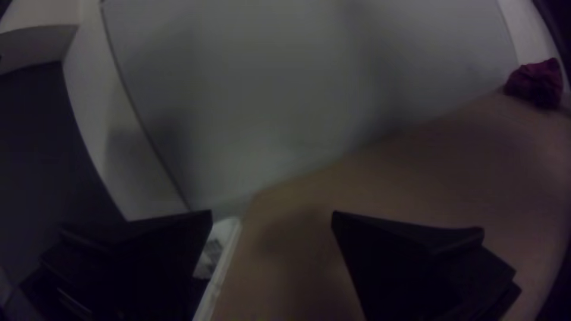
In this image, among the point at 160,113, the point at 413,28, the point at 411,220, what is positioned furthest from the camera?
the point at 160,113

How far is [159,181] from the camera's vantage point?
32.28 inches

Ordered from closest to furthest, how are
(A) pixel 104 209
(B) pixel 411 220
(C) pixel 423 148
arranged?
(B) pixel 411 220
(C) pixel 423 148
(A) pixel 104 209

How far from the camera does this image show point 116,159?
0.829 m

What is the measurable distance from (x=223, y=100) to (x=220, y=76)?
0.084 metres

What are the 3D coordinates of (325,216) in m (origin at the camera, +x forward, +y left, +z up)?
(0.365, -0.101, -0.096)

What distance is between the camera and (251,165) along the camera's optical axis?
718mm

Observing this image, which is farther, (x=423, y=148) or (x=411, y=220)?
(x=423, y=148)

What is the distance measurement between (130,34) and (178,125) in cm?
50.0

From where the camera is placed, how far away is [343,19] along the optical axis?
1.611ft

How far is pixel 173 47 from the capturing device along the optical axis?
1.950ft

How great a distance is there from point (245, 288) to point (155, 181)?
29.08 inches

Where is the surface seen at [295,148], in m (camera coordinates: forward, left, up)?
(0.672, -0.080, 0.053)

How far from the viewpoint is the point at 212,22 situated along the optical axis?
1.784ft

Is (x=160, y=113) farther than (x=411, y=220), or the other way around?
(x=160, y=113)

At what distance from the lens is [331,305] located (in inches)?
7.57

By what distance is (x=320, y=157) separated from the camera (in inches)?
26.37

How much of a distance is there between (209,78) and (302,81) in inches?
12.04

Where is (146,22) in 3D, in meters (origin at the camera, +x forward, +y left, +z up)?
(0.568, 0.510, 0.580)

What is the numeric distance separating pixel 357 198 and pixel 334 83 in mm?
384

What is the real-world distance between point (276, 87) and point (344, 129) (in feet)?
0.828

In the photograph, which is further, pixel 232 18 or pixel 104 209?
pixel 104 209

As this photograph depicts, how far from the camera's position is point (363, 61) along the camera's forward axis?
53.5 centimetres
